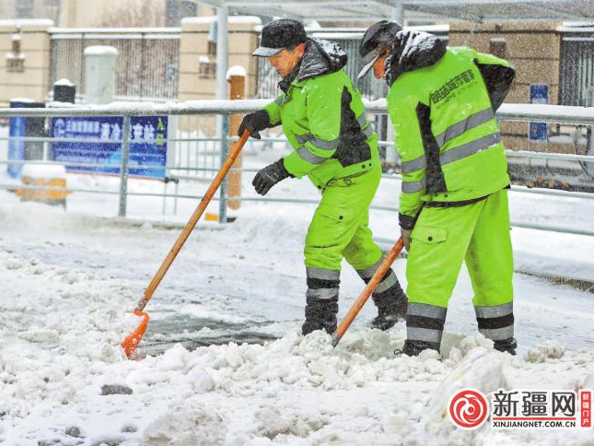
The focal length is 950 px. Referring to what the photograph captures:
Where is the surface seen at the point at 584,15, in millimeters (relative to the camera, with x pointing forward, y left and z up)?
(15025, -4518, 3266)

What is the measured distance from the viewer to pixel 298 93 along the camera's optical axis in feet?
16.9

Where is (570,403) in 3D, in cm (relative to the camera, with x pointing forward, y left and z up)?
(321, -92, -60)

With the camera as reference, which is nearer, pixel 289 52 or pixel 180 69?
pixel 289 52

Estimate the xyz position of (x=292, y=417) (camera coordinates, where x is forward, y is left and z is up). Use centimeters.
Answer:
(361, 2, -74)

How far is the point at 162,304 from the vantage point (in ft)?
21.2

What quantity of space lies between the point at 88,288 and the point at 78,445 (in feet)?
10.4

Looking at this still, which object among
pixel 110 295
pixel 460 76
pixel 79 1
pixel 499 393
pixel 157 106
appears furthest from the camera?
pixel 79 1

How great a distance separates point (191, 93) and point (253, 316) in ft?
60.7

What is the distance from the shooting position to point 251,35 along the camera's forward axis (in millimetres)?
22040

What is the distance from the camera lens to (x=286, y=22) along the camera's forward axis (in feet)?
16.9

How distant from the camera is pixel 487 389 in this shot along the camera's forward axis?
341cm

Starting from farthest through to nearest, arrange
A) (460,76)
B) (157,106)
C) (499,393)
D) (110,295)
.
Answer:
1. (157,106)
2. (110,295)
3. (460,76)
4. (499,393)

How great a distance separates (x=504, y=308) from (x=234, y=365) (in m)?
1.38

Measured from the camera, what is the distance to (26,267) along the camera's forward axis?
7.35 m

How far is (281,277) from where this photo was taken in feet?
24.9

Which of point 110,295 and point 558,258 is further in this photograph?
point 558,258

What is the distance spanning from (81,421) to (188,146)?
298 inches

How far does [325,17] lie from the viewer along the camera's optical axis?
57.8 ft

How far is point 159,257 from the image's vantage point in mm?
8382

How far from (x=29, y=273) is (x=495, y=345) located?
3.85 meters

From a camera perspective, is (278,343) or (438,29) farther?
(438,29)

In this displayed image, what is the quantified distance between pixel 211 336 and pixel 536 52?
1415 centimetres
